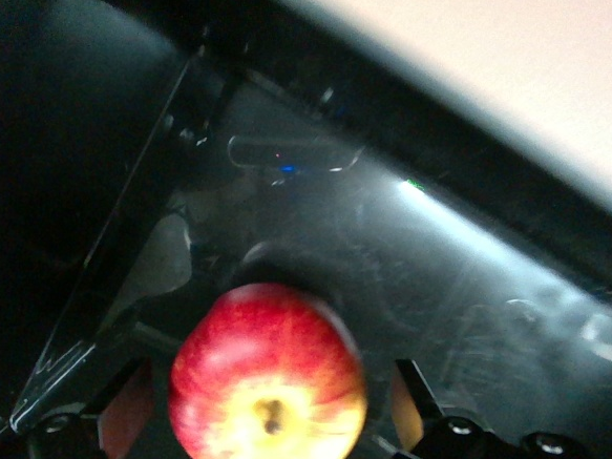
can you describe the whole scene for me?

a red and yellow apple sits in a shiny black bin, with a gripper finger on either side of it. light reflects off the bin's surface, and there's a pale area beyond the rim in the top right corner.

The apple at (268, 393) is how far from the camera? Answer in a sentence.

The z-distance from the camera to the apple at (268, 393) is 130 millimeters.

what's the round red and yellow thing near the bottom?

an apple

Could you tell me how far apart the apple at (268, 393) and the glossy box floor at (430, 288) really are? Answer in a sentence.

The distance of the apple at (268, 393) from the glossy box floor at (430, 288) is about 98 millimeters.

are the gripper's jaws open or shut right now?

they're open, with a gap between them.

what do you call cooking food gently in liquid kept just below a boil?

simmering

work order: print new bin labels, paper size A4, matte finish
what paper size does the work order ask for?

it asks for A4 paper.

